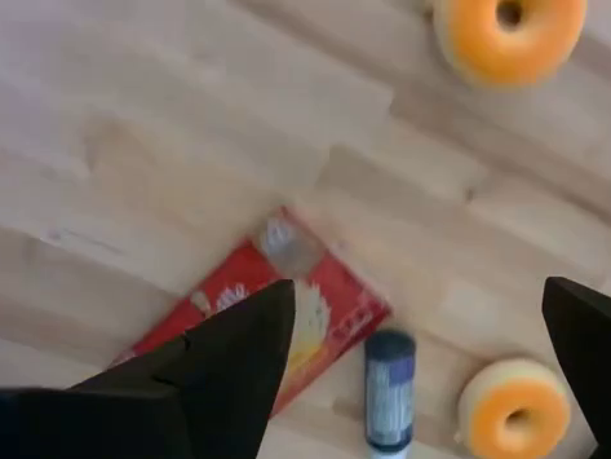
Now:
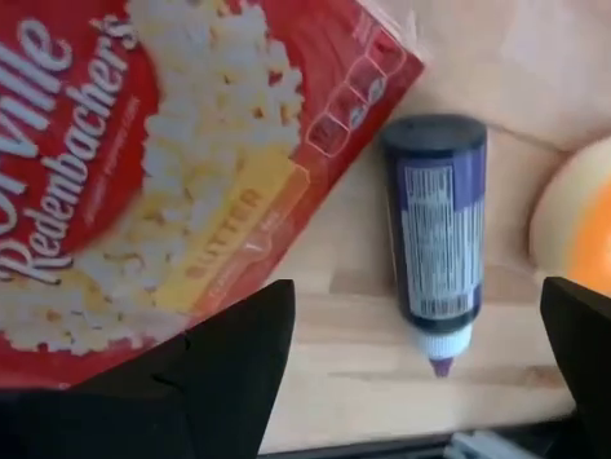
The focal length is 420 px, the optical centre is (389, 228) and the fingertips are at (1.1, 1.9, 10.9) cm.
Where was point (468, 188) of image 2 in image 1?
[398, 375]
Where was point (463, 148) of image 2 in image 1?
[399, 355]
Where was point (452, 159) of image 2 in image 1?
[392, 360]
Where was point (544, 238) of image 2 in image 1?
[463, 411]
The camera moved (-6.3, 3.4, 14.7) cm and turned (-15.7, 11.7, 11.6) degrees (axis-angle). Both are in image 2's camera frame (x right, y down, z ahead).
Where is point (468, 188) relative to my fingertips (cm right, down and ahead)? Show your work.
Same point in image 1: (398, 375)
Lens distortion: small
Corrected for the turn = (398, 375) rotated by (15.7, -11.7, -11.6) degrees = (330, 260)
Parallax in x = 330 - 468 = -138 px
Pixels from centre = 330 - 389 = -59 px
Depth = (focal length * move right - pixels from centre * move ahead) / parallax = (420 * (-6.3) - (-59) * 14.7) / (-138) = (-2646 - (-867.3)) / (-138) = -1778.7 / (-138) = 12.9 cm
Right of the camera = (x - centre x) * depth / focal length = (468 - 389) * 12.9 / 420 = 2.4 cm
Down from the camera = (y - centre y) * depth / focal length = (188 - 228) * 12.9 / 420 = -1.2 cm
Offset = (right, down, depth) - fingertips = (2.4, -1.2, 12.9) - (1.1, 1.9, 10.9) = (1.3, -3.1, 2.0) cm
If I closed now, would that point be between the fingertips? no
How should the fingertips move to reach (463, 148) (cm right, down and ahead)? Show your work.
Same point in image 1: (399, 355)
Lens distortion: small
Corrected for the turn = (399, 355) rotated by (15.7, -11.7, -11.6) degrees = (327, 242)
Parallax in x = 327 - 463 = -136 px
Pixels from centre = 327 - 389 = -62 px
Depth = (focal length * move right - pixels from centre * move ahead) / parallax = (420 * (-6.3) - (-62) * 14.7) / (-136) = (-2646 - (-911.4)) / (-136) = -1734.6 / (-136) = 12.8 cm
Right of the camera = (x - centre x) * depth / focal length = (463 - 389) * 12.8 / 420 = 2.3 cm
Down from the camera = (y - centre y) * depth / focal length = (148 - 228) * 12.8 / 420 = -2.4 cm
Offset = (right, down, depth) - fingertips = (2.3, -2.4, 12.8) - (1.1, 1.9, 10.9) = (1.2, -4.3, 1.9) cm
If I closed now, would that point be between the fingertips? no
